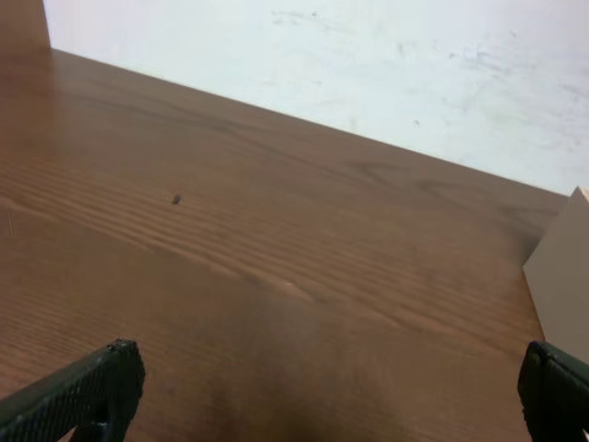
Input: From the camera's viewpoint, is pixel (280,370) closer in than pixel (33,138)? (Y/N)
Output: Y
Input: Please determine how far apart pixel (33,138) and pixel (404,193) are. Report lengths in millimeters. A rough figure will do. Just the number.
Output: 421
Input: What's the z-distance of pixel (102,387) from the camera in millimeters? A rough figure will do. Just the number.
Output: 83
